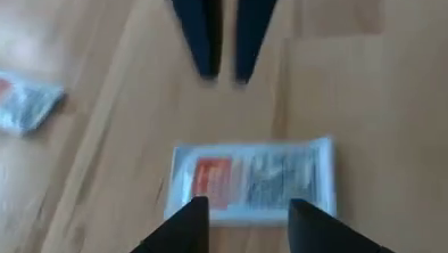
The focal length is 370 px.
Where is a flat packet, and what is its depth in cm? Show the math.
Location: (251, 179)
Opposite edges: (167, 188), (334, 180)
Size in the image = √((334 − 167)² + (188 − 180)²) = 167 px
Real size ≈ 6.5 cm
Depth = focal length × real size / size in the image = 370 × 6.5 / 167 = 14.4 cm
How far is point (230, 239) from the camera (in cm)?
13.4
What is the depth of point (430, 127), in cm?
13.9
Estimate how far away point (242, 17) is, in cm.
9.2
